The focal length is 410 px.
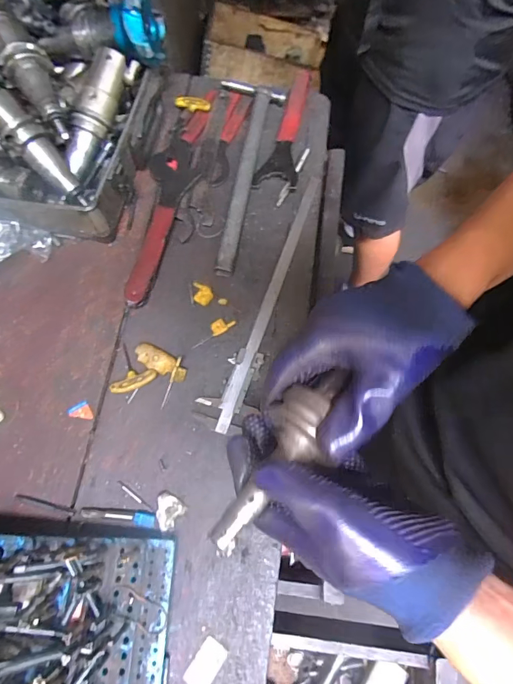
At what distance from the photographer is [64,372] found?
0.516 m

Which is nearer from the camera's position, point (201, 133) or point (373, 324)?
point (373, 324)

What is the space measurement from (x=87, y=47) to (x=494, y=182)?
1.509 m

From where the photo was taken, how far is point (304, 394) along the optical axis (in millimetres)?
282

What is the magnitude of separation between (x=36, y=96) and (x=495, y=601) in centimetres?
64.6

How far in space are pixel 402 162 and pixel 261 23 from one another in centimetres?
87.8

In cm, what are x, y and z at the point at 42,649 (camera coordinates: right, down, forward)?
(-19.1, 27.5, 36.8)

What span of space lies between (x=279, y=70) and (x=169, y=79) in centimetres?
68.2

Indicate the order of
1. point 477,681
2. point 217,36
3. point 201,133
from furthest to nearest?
point 217,36, point 201,133, point 477,681

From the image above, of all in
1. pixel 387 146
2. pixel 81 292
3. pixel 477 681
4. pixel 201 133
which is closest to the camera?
pixel 477 681

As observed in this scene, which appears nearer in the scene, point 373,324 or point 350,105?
point 373,324

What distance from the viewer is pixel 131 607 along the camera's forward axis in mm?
414

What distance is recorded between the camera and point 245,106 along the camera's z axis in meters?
0.654

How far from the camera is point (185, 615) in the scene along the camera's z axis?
0.434 metres

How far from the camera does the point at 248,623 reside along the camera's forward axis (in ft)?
1.408

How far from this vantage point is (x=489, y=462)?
0.924 ft

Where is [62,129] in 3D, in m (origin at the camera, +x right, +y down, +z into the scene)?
(-0.232, -0.254, 0.492)

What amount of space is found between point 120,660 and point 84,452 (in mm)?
210

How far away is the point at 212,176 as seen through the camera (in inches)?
24.31

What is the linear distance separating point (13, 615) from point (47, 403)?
0.222 metres

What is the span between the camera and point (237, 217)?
0.575 m

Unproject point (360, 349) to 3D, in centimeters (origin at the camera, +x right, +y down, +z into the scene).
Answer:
(6.6, 0.5, 26.1)
